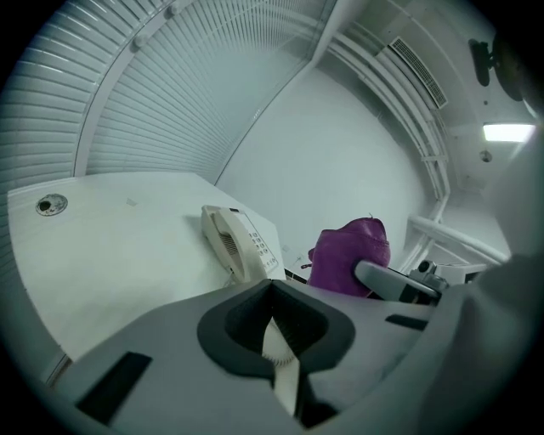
- Depth reading at the surface at <325, 208>, in inches?
- 59.8 inches
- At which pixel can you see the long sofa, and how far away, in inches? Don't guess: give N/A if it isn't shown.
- N/A
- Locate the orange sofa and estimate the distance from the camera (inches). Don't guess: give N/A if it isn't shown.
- N/A
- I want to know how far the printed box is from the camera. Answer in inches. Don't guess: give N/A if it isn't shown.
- N/A
